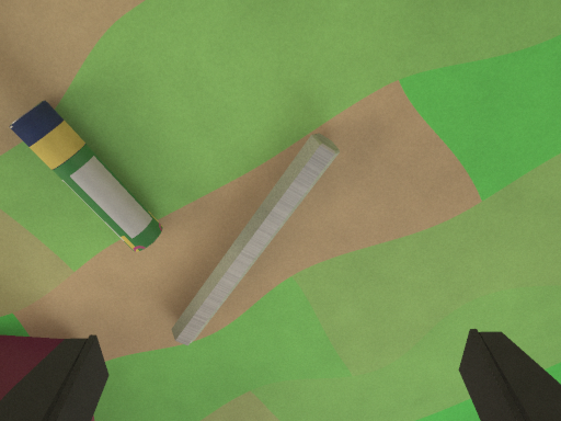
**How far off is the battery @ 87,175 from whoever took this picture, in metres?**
0.110 metres.

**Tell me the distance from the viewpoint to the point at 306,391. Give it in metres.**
0.171 metres.

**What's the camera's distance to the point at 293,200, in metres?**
0.117 metres.

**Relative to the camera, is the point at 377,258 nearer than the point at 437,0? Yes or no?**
No.

